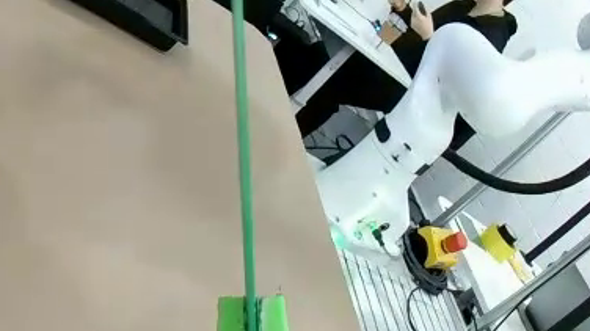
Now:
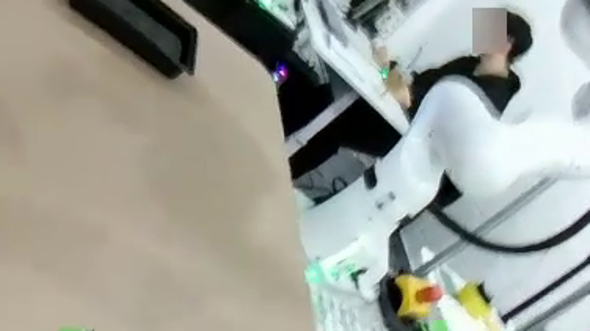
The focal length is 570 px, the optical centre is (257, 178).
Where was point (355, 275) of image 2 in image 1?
[378, 232]
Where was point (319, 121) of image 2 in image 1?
[316, 80]
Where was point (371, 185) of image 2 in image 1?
[384, 138]
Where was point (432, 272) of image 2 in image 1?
[452, 220]
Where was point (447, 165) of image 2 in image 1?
[460, 109]
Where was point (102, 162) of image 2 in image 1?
[103, 146]
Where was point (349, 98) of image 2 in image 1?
[344, 53]
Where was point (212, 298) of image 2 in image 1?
[238, 277]
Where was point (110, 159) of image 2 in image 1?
[111, 142]
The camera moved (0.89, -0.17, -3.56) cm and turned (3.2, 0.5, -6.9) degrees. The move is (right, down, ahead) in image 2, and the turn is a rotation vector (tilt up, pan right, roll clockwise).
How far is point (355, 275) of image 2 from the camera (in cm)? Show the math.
Match in image 1: (378, 232)
Lens distortion: small
Corrected for the turn = (378, 232) rotated by (-3.2, -0.5, 6.9) degrees = (364, 278)
Shift in x = 364 - 355 = 9 px, too small to triangulate
Estimated depth ≈ 97.7 cm
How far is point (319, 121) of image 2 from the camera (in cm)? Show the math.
Match in image 1: (316, 80)
Lens distortion: small
Corrected for the turn = (316, 80) rotated by (-3.2, -0.5, 6.9) degrees = (320, 120)
Shift in x = 320 - 319 = 1 px, too small to triangulate
Estimated depth ≈ 220.3 cm
